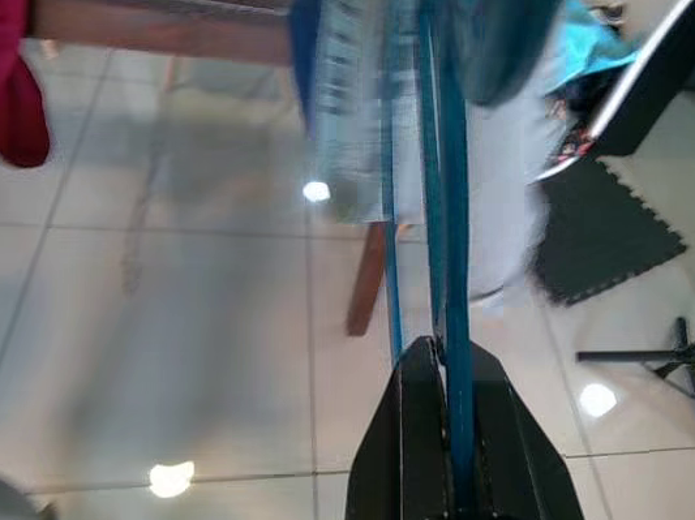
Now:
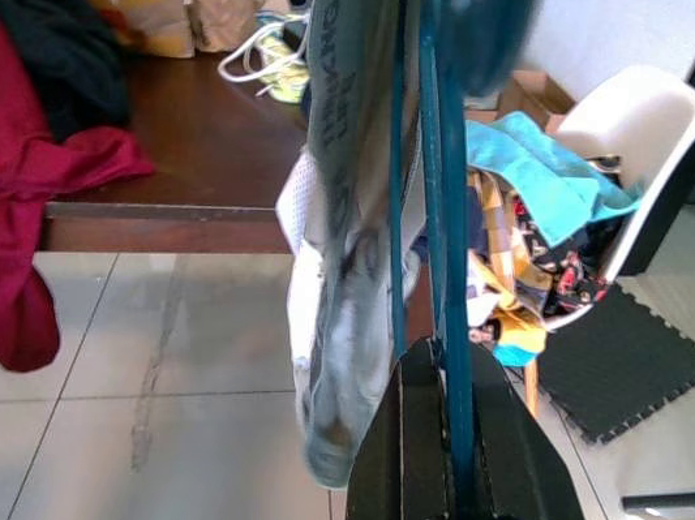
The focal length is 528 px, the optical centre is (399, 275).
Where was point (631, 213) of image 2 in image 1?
[624, 67]
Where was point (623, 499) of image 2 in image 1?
[578, 354]
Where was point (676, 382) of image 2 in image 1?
[643, 259]
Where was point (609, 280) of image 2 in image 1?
[593, 138]
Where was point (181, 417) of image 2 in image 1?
[169, 252]
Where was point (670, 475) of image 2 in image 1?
[624, 337]
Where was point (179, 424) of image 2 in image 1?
[167, 258]
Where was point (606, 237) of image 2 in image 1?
[597, 94]
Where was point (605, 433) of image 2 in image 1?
[570, 297]
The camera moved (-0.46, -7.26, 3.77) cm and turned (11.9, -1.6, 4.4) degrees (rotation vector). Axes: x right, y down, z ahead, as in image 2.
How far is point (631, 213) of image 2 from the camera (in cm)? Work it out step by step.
In image 1: (624, 67)
Lens distortion: small
Without the rotation = (624, 67) rotated by (-11.9, 1.6, -4.4) degrees = (616, 168)
Disparity in y = 168 - 213 = -45 px
Pixels from centre = 168 - 275 = -107 px
Depth = (focal length * move down - pixels from centre * move ahead) / disparity = (528 * (-7.26) - (-107) * 3.77) / (-45) = (-3833.28 - (-403.39)) / (-45) = -3429.89 / (-45) = 76.2 cm
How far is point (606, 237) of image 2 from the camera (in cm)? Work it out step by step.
In image 1: (597, 94)
Lens distortion: small
Without the rotation = (597, 94) rotated by (-11.9, 1.6, -4.4) degrees = (594, 194)
Disparity in y = 194 - 237 = -43 px
Pixels from centre = 194 - 275 = -81 px
Depth = (focal length * move down - pixels from centre * move ahead) / disparity = (528 * (-7.26) - (-81) * 3.77) / (-43) = (-3833.28 - (-305.37)) / (-43) = -3527.91 / (-43) = 82.0 cm
